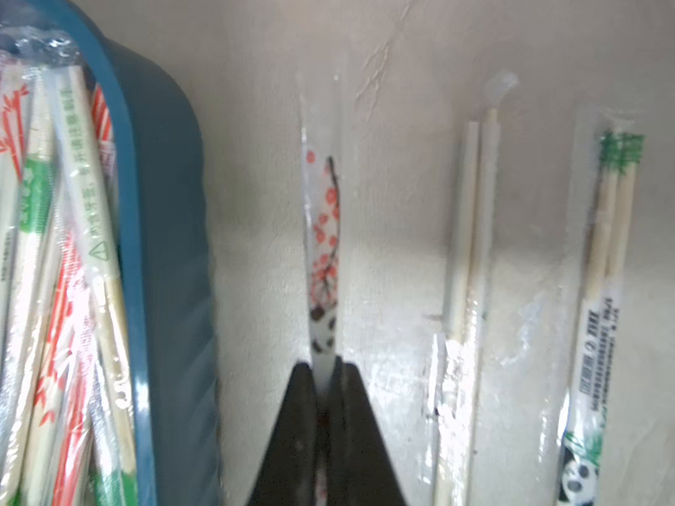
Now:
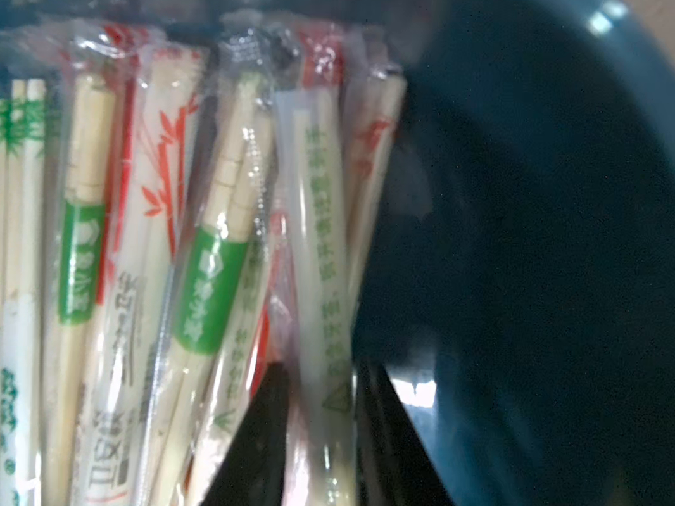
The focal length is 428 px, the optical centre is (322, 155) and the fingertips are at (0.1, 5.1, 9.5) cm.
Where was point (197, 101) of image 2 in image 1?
[26, 87]
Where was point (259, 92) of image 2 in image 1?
[42, 74]
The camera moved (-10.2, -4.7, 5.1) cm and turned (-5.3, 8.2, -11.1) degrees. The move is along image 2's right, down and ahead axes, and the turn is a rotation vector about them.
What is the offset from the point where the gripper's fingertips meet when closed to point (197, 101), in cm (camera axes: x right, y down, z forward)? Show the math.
In image 1: (26, 87)
Lens distortion: small
Without the rotation = (26, 87) rotated by (5.3, -8.2, 11.1) degrees = (-59, -36)
Shift in x = -59 − 197 = -256 px
Pixels from centre = -59 − 322 = -381 px
Depth = (focal length × move right − pixels from centre × move ahead) / shift = (428 × (-10.2) − (-381) × 5.1) / (-256) = (-4365.6 − (-1943.1)) / (-256) = -2422.5 / (-256) = 9.5 cm
Right of the camera = (x − centre x) × depth / focal length = (197 − 322) × 9.5 / 428 = -2.8 cm
Down from the camera = (y − centre y) × depth / focal length = (101 − 155) × 9.5 / 428 = -1.2 cm
Offset = (right, down, depth) − fingertips = (-2.8, -1.2, 9.5) − (0.1, 5.1, 9.5) = (-2.9, -6.3, 0.0) cm
Between the fingers? no
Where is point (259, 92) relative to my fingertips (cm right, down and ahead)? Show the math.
In image 1: (42, 74)
Lens distortion: small
Without the rotation = (42, 74) rotated by (5.3, -8.2, 11.1) degrees = (-36, -47)
Shift in x = -36 − 259 = -295 px
Pixels from centre = -36 − 322 = -358 px
Depth = (focal length × move right − pixels from centre × move ahead) / shift = (428 × (-10.2) − (-358) × 5.1) / (-295) = (-4365.6 − (-1825.8)) / (-295) = -2539.8 / (-295) = 8.6 cm
Right of the camera = (x − centre x) × depth / focal length = (259 − 322) × 8.6 / 428 = -1.3 cm
Down from the camera = (y − centre y) × depth / focal length = (92 − 155) × 8.6 / 428 = -1.3 cm
Offset = (right, down, depth) − fingertips = (-1.3, -1.3, 8.6) − (0.1, 5.1, 9.5) = (-1.4, -6.4, -0.9) cm
Between the fingers? no
